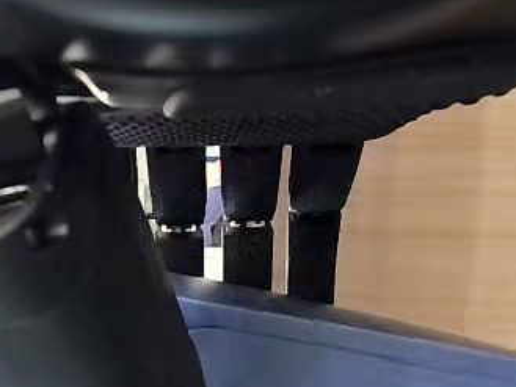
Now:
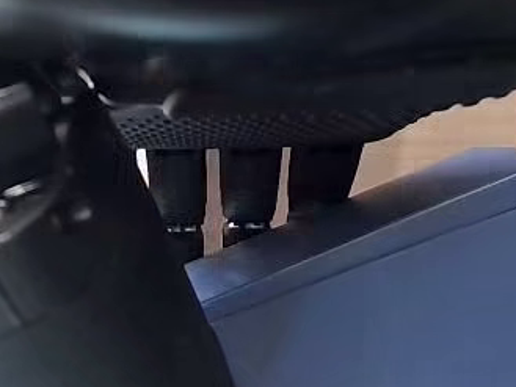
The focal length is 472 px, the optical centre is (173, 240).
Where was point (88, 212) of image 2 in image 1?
moved
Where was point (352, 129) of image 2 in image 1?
on the gripper
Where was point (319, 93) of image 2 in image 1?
on the gripper
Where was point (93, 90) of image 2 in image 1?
on the gripper
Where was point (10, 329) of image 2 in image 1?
on the gripper
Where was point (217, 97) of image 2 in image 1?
on the gripper
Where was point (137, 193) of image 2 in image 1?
on the gripper
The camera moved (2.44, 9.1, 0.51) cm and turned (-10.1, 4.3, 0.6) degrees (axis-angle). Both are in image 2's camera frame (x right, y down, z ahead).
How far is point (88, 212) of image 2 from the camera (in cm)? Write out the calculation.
Same point in image 1: it moved, so can't triangulate
Depth ≈ 6.0 cm
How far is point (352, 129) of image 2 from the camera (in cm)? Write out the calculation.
Same point in image 1: it moves with the camera, so can't triangulate
Depth ≈ 8.5 cm
